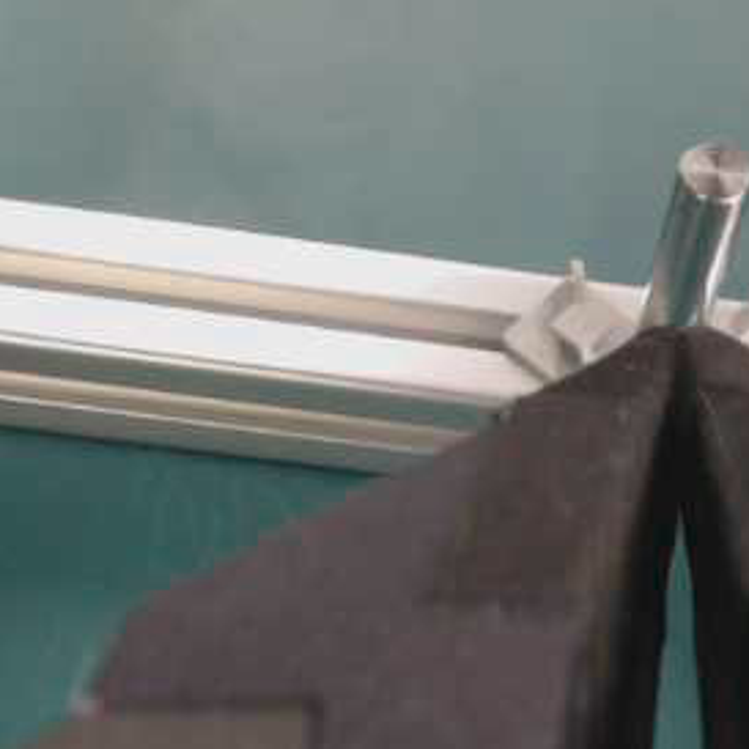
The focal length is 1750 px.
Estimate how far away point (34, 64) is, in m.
0.363
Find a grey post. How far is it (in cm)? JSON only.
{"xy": [700, 226], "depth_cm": 27.6}
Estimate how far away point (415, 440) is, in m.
0.309
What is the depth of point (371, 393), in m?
0.297
